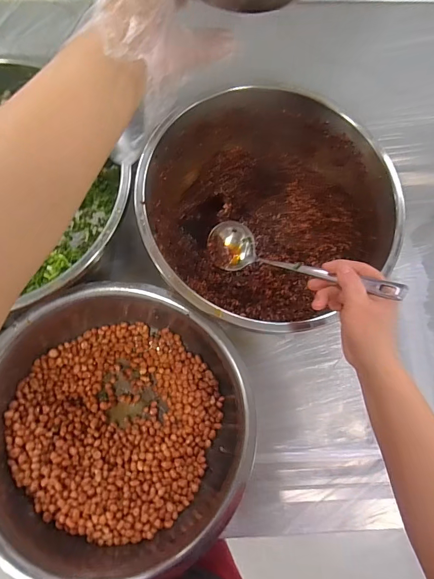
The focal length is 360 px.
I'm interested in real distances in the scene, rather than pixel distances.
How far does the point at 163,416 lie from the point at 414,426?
1.117 ft

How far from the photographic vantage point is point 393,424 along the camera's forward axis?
32.4 centimetres

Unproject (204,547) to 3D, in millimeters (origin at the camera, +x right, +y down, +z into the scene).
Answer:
(-14, 287, 400)

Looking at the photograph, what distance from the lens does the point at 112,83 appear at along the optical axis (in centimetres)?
23.0

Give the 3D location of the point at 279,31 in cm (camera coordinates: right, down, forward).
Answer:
(8.1, -33.2, 46.3)

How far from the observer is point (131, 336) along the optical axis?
55.6cm

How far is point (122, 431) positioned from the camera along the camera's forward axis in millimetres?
523

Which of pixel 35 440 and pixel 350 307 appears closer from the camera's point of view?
pixel 350 307

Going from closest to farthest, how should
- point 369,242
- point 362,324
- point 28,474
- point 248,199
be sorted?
point 362,324 → point 28,474 → point 369,242 → point 248,199

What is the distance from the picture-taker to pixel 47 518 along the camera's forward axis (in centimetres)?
45.5

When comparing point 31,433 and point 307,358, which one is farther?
point 307,358

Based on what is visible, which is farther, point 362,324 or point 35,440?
point 35,440

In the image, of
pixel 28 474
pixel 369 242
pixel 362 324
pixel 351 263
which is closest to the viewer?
pixel 362 324

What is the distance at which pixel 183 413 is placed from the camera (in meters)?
0.521

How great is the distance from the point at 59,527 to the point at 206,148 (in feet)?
1.859

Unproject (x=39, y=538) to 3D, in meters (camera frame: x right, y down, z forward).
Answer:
(-0.223, 0.314, 0.453)

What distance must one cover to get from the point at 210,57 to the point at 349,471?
557mm

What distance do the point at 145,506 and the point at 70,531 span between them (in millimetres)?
93

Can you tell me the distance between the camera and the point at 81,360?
1.772 feet

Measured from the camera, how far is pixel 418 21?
0.468 metres

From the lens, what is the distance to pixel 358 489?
51.9 cm

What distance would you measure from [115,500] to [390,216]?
52.7 cm

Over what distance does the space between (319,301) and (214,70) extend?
0.335 m
